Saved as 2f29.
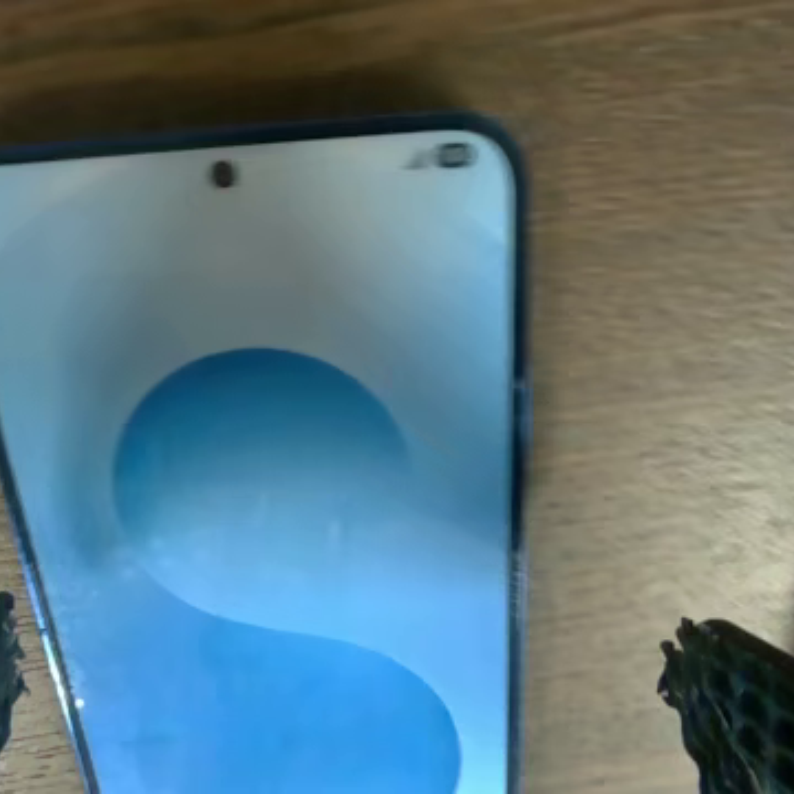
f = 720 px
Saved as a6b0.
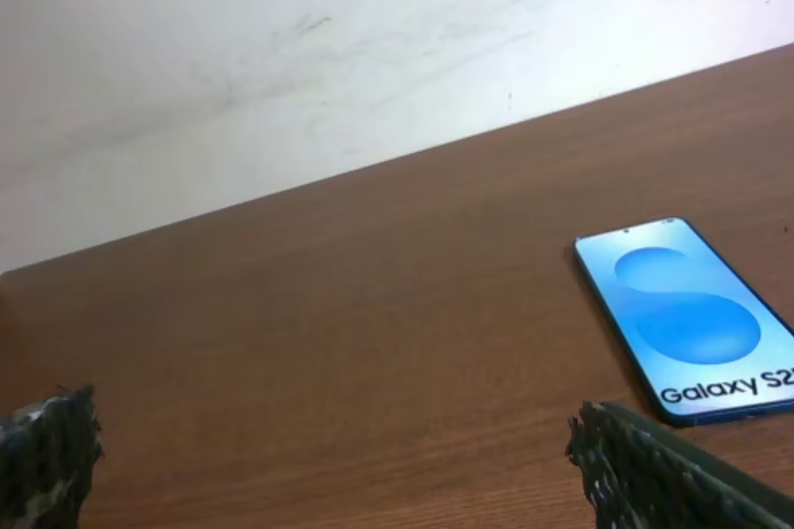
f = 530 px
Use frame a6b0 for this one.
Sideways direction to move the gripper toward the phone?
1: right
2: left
1: right

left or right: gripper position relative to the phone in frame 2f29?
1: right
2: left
1: right

